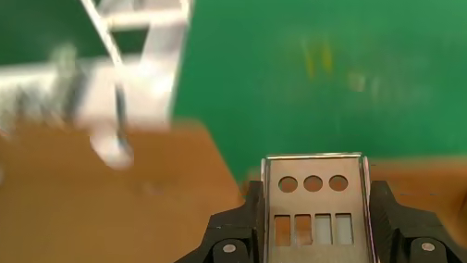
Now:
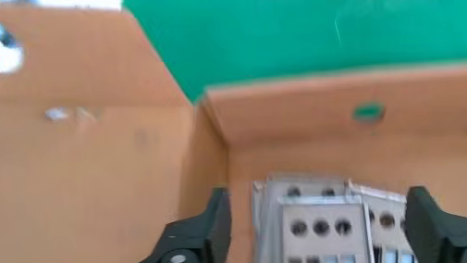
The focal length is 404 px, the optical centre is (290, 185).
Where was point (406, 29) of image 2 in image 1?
[387, 129]
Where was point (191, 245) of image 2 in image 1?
on the gripper
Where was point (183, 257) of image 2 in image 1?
on the gripper
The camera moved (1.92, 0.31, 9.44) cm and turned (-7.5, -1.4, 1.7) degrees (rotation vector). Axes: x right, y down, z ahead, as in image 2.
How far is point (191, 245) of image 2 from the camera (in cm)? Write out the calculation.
Same point in image 1: it moves with the camera, so can't triangulate
Depth ≈ 12.0 cm
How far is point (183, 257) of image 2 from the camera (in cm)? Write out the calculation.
Same point in image 1: it moves with the camera, so can't triangulate
Depth ≈ 11.3 cm
